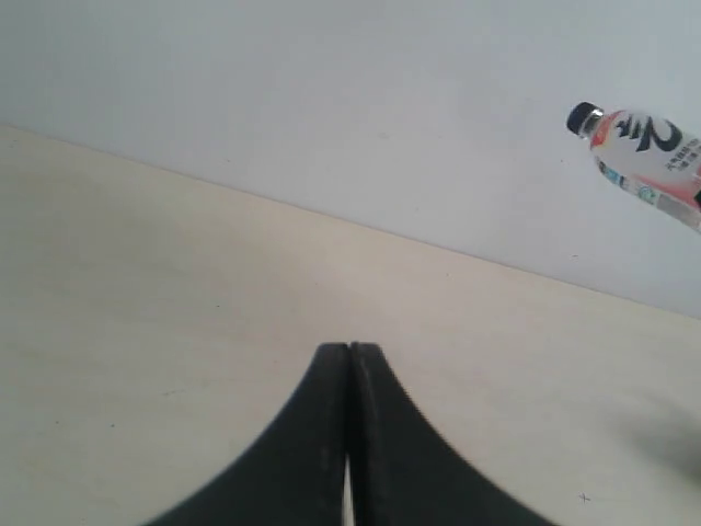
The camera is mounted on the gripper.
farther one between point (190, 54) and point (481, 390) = Point (190, 54).
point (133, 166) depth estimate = 63.1 centimeters.
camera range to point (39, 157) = 57.1 centimeters.
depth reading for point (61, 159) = 58.5 centimeters.
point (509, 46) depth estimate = 59.3 centimeters.
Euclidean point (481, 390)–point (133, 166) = 45.5 centimeters.
